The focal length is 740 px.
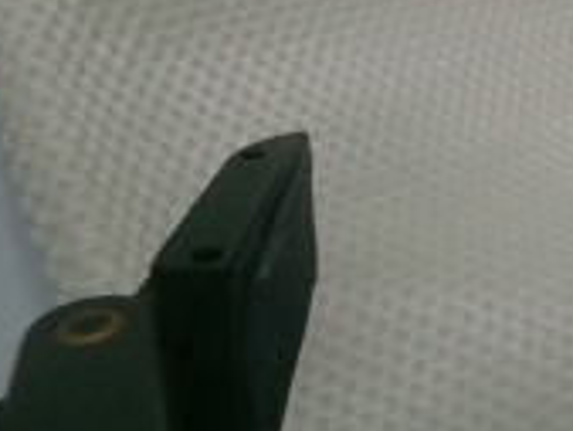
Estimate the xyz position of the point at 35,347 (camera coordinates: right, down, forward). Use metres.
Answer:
(-0.020, 0.011, 0.068)

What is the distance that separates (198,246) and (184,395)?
1.4 centimetres

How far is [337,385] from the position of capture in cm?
14.9

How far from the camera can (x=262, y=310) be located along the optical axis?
77mm

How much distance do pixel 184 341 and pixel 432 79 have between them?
0.407ft

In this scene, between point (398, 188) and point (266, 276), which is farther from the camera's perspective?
point (398, 188)

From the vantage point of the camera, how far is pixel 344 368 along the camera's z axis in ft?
0.49

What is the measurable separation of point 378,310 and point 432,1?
0.275 ft

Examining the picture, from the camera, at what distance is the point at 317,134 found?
6.56 inches

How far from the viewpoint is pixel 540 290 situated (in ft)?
0.54

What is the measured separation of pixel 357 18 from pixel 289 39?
0.02 meters

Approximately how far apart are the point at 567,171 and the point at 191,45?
0.10 metres

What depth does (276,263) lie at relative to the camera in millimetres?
81

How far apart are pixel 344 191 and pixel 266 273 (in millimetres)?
88

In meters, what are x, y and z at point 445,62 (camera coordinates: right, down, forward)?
(0.040, -0.039, 0.181)

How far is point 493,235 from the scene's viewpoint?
0.17 m

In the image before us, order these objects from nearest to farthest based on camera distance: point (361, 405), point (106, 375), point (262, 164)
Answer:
point (106, 375)
point (262, 164)
point (361, 405)

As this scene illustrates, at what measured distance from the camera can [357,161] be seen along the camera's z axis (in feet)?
0.55

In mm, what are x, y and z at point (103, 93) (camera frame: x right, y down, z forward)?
(-37, -26, 159)

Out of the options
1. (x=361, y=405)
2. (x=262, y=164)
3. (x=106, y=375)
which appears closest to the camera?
(x=106, y=375)

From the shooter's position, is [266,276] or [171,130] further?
[171,130]

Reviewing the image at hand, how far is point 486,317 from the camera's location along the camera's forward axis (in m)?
0.16
